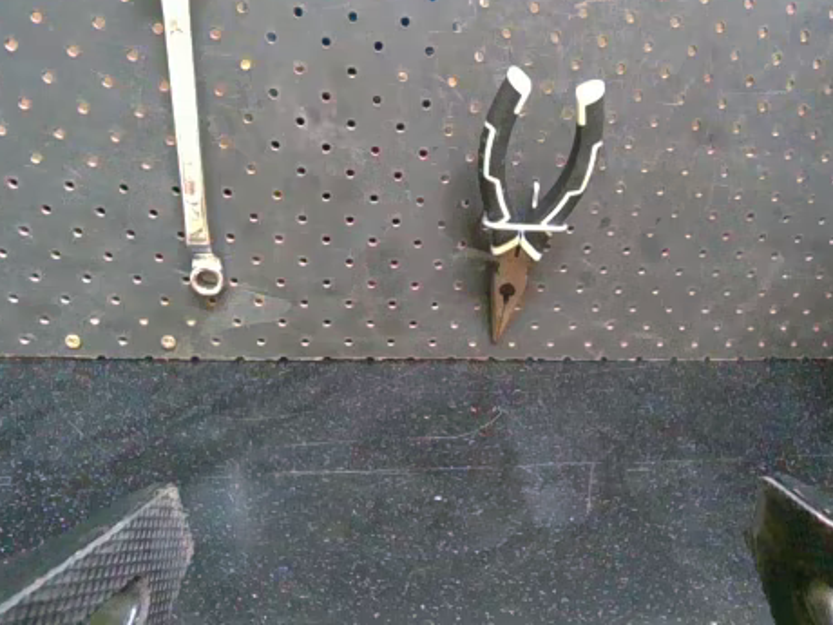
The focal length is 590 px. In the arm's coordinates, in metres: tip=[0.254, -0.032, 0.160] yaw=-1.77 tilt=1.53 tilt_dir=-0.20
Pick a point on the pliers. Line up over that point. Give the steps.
Pliers: at (500, 151)
Going straight down, the gripper lands: below the picture
Offset right in the picture ≈ 0.008 m
Offset up in the picture ≈ 0.225 m
Picture right, in the arm's axes = (cos(yaw), sin(yaw)) = (cos(-1.77), sin(-1.77)) = (-0.198, -0.980)
Picture up, in the arm's axes = (-sin(yaw), cos(yaw)) = (0.980, -0.198)
Move = offset right · picture right + offset up · picture up = 0.008 · (-0.198, -0.980) + 0.225 · (0.980, -0.198) = (0.219, -0.052) m
Goal = tip + move = (0.254, -0.032) + (0.219, -0.052) = (0.473, -0.084) m
Length of the move = √(0.219² + (-0.052)²) = 0.225 m
Lined up to begin with (within 0.02 m)? 0.225 ≥ 0.02, so no
